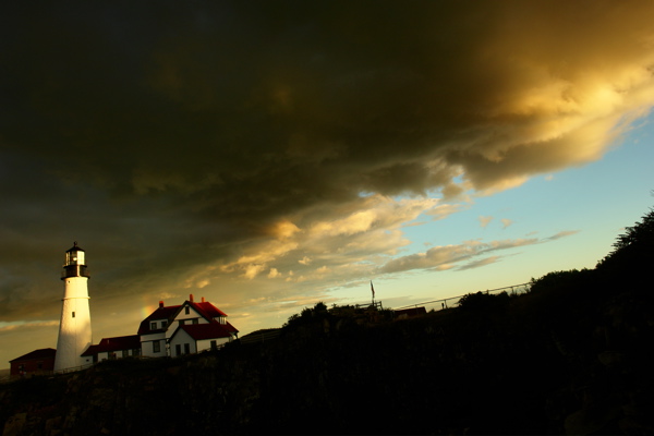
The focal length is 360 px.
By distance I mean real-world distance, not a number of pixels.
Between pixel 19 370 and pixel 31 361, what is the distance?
5.51 feet

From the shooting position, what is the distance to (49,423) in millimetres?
35938

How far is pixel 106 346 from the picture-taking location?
170ft

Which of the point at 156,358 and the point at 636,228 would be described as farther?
the point at 156,358

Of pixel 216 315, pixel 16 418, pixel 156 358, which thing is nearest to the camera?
pixel 16 418

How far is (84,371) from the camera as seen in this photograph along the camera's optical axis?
41.5 metres

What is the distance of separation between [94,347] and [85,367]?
15.1 feet

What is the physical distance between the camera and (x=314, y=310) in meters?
39.1

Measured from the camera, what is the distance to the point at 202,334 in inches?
1895

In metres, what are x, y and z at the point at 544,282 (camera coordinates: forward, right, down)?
(32.25, 19.72, 5.88)

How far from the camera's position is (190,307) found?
52156mm

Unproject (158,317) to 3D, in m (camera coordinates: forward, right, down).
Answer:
(53.16, -25.18, 14.91)

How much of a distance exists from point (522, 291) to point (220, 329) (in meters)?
38.0

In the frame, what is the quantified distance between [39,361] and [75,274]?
15.8 meters

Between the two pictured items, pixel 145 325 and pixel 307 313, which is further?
pixel 145 325

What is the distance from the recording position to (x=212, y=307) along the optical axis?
5931 cm

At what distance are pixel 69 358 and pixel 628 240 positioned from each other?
63.2 m

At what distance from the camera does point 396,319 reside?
32.4m

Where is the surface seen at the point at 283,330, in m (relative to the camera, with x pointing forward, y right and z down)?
(37.38, -4.53, 11.86)

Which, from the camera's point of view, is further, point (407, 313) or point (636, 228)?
point (407, 313)

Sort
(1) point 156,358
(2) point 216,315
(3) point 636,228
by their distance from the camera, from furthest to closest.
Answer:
(2) point 216,315 → (1) point 156,358 → (3) point 636,228

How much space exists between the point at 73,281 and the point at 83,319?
563cm

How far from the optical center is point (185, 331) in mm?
48156
